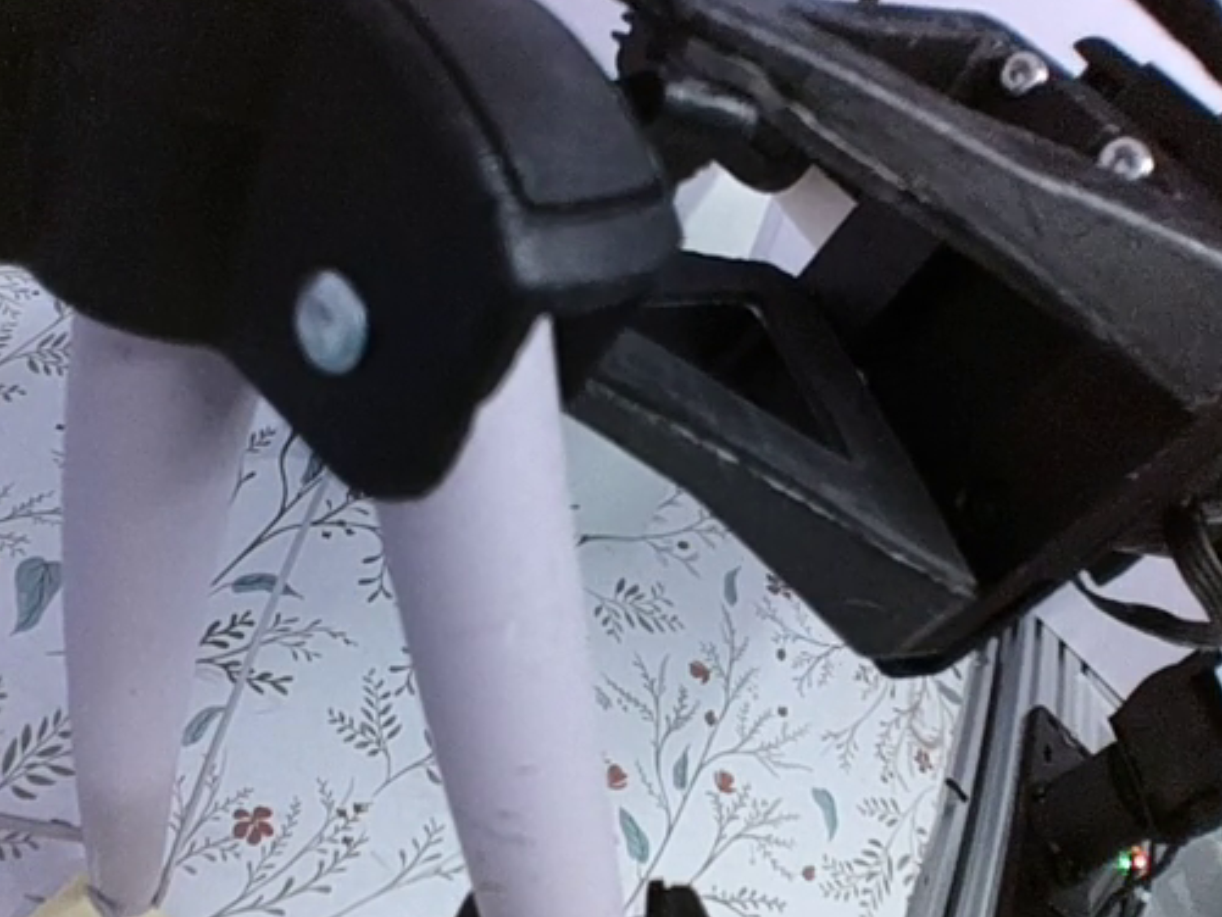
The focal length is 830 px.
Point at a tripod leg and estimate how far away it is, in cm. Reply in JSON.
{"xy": [484, 571], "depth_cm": 5.0}
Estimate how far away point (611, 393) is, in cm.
8.6
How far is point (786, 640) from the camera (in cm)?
43.0
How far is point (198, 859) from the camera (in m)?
0.225
